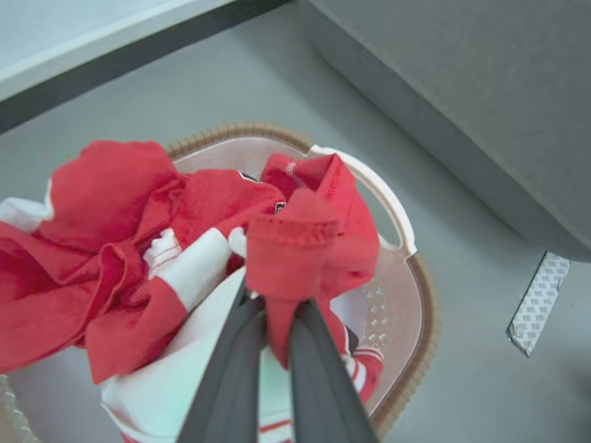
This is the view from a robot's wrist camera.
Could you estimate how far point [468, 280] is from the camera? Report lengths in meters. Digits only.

0.417

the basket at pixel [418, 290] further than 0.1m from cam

Yes

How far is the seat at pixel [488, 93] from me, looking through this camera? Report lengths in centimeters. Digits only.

32.7

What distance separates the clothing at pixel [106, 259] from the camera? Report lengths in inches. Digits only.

6.1

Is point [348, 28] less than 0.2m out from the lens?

No

